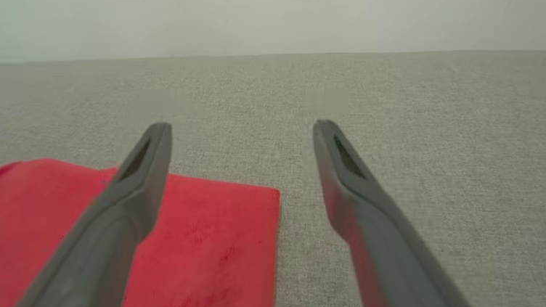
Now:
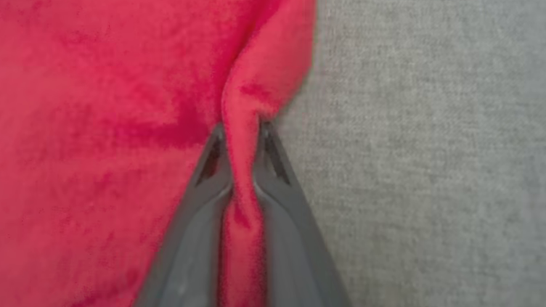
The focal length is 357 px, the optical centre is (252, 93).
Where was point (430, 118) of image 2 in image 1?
[327, 266]
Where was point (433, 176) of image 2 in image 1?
[326, 297]
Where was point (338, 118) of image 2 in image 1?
[281, 265]
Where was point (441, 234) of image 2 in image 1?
out of view
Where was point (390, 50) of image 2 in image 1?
[310, 227]
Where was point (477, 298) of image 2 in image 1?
out of view
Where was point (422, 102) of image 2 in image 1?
[324, 257]
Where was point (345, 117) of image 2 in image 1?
[285, 265]
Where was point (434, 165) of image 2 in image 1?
[327, 290]
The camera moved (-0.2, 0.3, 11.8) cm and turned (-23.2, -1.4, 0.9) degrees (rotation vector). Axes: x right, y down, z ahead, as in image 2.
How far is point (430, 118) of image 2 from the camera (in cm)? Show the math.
Same point in image 1: (327, 266)
Lens distortion: small
With the camera's turn undone = (327, 266) rotated by (23.2, 1.4, -0.9) degrees = (330, 109)
Shift in x = 330 - 430 = -100 px
Pixels from centre = 330 - 252 = 78 px
Depth = (focal length * move right - pixels from centre * move ahead) / shift = (357 * (-0.2) - 78 * 11.8) / (-100) = (-71.4 - 920.4) / (-100) = -991.8 / (-100) = 9.9 cm
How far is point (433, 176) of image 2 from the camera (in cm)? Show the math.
Same point in image 1: (326, 297)
Lens distortion: small
With the camera's turn undone = (326, 297) rotated by (23.2, 1.4, -0.9) degrees = (327, 133)
Shift in x = 327 - 433 = -106 px
Pixels from centre = 327 - 252 = 75 px
Depth = (focal length * move right - pixels from centre * move ahead) / shift = (357 * (-0.2) - 75 * 11.8) / (-106) = (-71.4 - 885) / (-106) = -956.4 / (-106) = 9.0 cm
